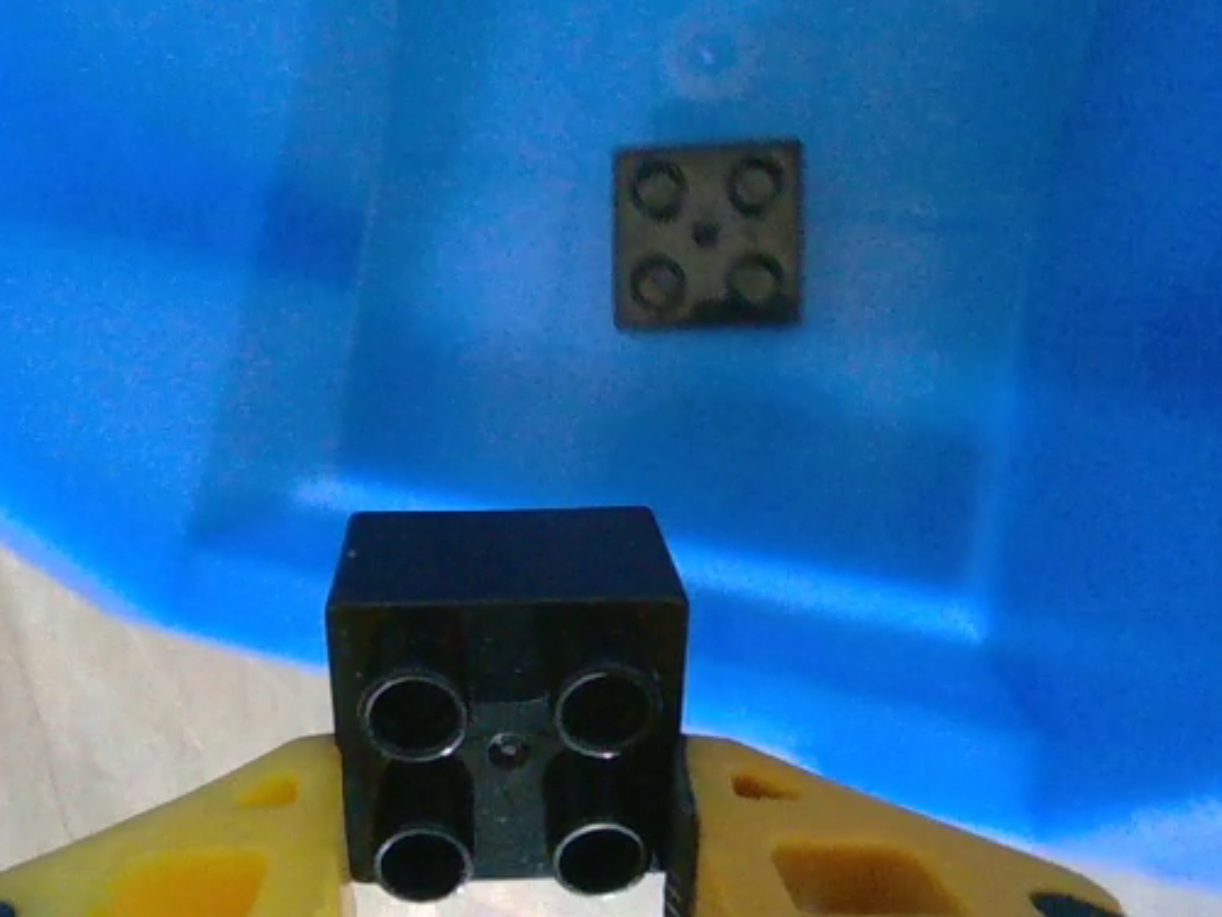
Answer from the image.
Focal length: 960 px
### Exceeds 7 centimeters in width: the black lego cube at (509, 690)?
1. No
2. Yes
1

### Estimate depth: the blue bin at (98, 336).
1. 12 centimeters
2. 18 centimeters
1

